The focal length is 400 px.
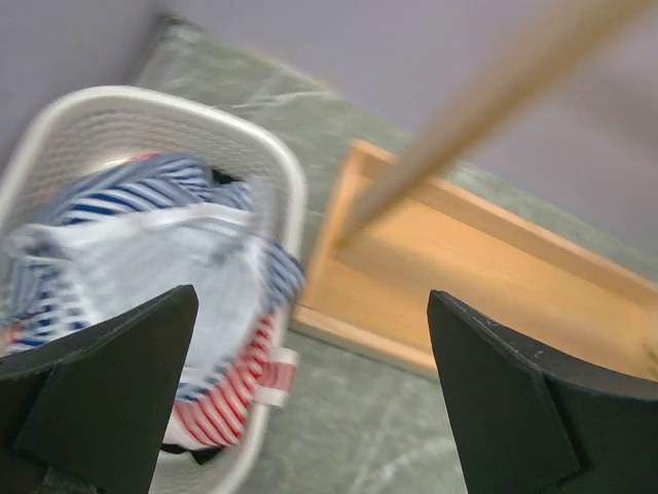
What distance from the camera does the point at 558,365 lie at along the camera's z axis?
3.07 inches

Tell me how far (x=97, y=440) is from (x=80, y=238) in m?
0.247

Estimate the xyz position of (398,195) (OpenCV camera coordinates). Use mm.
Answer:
(57, -44, 327)

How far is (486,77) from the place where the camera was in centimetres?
22.7

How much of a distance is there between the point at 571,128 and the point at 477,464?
0.547m

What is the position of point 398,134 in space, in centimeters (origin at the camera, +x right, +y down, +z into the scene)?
(10.3, -16.7, 58.4)

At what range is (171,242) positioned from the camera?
291 mm

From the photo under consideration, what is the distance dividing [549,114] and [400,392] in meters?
0.395

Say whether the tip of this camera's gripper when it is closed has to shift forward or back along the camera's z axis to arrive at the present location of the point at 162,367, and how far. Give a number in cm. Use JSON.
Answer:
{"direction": "back", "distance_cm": 3.0}

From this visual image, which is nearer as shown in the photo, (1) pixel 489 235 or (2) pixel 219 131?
(2) pixel 219 131

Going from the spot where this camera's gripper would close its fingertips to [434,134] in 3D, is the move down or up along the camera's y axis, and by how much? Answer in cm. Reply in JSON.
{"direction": "up", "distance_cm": 9.7}

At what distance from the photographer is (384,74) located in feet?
1.718

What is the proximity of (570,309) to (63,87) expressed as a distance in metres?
0.688

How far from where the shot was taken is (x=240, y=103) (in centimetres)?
51.2

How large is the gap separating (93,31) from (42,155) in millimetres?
142

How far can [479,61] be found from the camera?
0.472 m

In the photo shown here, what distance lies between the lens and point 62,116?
13.85 inches

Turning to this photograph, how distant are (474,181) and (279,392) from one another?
1.445 feet

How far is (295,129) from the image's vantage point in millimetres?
528

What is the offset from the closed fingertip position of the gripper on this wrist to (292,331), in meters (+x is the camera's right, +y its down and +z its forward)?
(-0.033, 0.074, 0.299)

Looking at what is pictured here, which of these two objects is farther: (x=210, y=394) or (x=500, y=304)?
(x=500, y=304)

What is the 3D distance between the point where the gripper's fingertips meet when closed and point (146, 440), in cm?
6.9

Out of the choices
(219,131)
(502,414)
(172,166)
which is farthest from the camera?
(219,131)

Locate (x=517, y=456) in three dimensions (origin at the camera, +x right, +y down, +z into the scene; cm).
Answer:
(3.7, 4.0, 7.8)

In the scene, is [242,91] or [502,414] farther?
[242,91]

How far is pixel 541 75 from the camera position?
0.647 ft

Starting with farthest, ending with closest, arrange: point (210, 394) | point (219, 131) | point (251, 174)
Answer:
point (251, 174)
point (219, 131)
point (210, 394)
